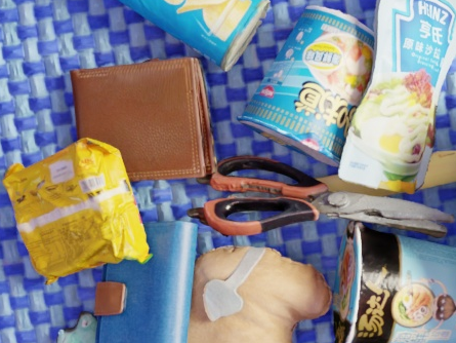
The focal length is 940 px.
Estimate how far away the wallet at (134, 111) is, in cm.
79.6
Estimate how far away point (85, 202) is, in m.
0.760
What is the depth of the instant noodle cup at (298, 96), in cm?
77.3
